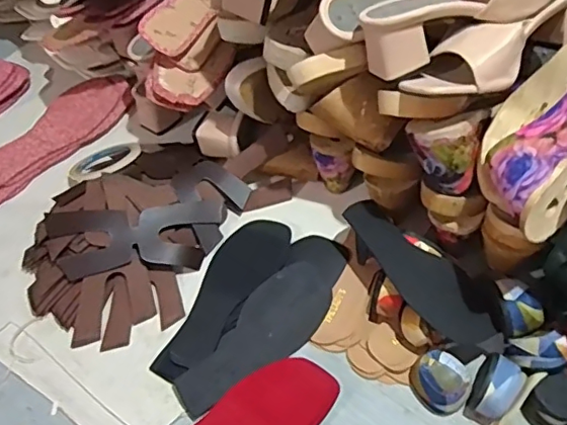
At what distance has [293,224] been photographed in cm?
71.6

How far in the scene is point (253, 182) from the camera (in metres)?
0.768

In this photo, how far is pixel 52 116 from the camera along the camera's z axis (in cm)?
84.1

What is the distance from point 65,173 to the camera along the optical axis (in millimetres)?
799

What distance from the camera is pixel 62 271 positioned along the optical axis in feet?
2.208

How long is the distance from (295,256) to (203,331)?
0.142 meters

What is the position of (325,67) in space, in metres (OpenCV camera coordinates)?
(0.043, -0.146, 0.580)

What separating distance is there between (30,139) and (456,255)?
60.7 cm

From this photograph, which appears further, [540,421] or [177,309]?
[177,309]

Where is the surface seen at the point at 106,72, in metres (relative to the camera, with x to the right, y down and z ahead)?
(-0.272, -0.215, 0.886)

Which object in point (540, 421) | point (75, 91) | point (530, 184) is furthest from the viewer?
point (75, 91)

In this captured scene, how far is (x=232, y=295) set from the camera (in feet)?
2.160

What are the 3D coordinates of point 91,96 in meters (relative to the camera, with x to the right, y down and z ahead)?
(-0.289, -0.173, 0.866)

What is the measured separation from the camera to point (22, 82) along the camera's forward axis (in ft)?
2.936

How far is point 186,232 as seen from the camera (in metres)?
0.703

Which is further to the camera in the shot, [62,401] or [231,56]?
[231,56]

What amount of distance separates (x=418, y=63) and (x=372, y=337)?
0.960ft

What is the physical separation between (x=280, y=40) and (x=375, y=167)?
0.578ft

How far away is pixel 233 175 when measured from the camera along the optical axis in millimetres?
752

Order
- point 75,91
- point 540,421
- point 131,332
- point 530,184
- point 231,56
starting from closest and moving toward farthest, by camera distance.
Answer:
point 530,184, point 540,421, point 131,332, point 231,56, point 75,91

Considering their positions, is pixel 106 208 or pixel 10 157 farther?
pixel 10 157

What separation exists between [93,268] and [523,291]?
1.578 feet

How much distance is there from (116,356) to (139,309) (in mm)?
59
